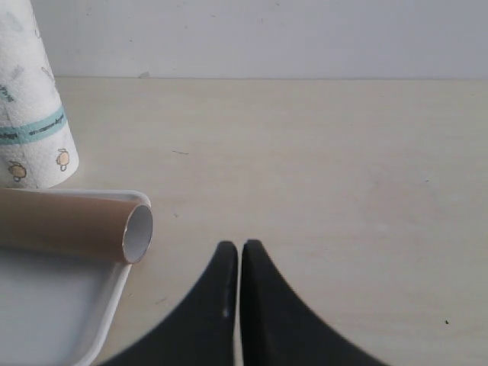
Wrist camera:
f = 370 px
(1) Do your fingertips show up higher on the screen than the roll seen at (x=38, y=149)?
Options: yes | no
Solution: no
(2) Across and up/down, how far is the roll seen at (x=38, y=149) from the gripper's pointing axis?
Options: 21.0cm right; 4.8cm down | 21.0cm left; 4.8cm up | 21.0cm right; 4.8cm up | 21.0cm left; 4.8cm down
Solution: 21.0cm left; 4.8cm down
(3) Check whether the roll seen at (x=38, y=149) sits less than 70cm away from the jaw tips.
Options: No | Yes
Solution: Yes
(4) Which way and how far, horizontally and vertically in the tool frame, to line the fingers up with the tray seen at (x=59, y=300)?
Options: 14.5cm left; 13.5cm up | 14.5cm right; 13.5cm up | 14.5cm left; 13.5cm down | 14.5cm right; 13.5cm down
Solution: 14.5cm left; 13.5cm down
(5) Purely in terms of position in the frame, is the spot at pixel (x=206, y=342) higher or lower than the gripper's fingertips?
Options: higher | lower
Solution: lower
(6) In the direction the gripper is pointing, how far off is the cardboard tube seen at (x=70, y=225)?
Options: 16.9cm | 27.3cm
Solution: 16.9cm
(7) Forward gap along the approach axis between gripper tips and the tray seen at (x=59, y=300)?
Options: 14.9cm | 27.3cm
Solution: 14.9cm
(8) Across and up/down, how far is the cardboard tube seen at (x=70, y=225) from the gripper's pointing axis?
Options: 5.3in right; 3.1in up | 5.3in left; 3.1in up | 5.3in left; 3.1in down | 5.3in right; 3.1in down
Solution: 5.3in left; 3.1in down
